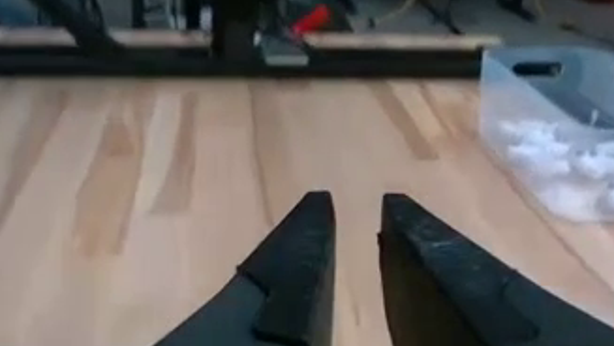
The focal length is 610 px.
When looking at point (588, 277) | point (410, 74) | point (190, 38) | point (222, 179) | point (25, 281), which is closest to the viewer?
point (25, 281)

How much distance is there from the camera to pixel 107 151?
0.532 meters

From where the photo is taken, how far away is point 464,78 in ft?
2.454

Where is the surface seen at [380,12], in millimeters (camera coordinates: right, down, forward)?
(505, -1109, 4145)

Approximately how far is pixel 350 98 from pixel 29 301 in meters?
0.404

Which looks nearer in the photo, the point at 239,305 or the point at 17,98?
the point at 239,305

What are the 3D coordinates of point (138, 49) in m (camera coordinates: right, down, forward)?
(-0.201, -0.147, 0.719)

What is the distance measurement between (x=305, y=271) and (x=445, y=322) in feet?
0.059

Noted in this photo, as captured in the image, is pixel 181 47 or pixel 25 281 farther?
pixel 181 47

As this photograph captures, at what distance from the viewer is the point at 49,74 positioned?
2.218 ft

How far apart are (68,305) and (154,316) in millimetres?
52

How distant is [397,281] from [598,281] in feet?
1.212

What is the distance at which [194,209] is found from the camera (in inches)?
18.06

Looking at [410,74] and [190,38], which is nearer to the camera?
[410,74]

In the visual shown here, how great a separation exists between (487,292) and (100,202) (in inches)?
16.88

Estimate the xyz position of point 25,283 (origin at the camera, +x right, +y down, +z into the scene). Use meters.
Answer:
(-0.171, 0.066, 0.377)

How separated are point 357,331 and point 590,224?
227 millimetres

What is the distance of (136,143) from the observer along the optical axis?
21.65 inches

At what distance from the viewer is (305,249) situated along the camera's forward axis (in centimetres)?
8.2

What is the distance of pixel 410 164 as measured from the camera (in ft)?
1.780

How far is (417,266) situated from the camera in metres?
0.083

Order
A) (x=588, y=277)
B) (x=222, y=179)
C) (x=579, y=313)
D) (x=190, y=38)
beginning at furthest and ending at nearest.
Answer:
(x=190, y=38)
(x=222, y=179)
(x=588, y=277)
(x=579, y=313)

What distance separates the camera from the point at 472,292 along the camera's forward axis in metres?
0.071
